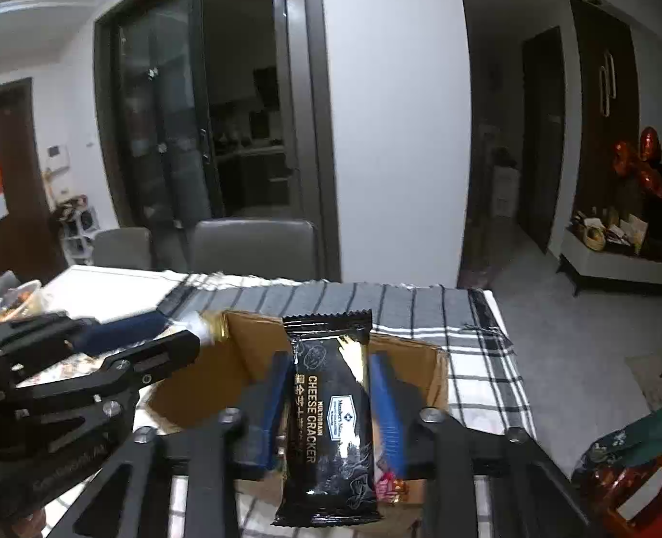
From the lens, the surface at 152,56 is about 1.17 meters away.
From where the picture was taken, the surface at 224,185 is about 3.26 meters away.
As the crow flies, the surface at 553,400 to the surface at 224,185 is 3.60 meters.
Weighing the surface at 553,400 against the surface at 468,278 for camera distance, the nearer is the surface at 553,400.
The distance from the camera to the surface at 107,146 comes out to 1.43 meters.
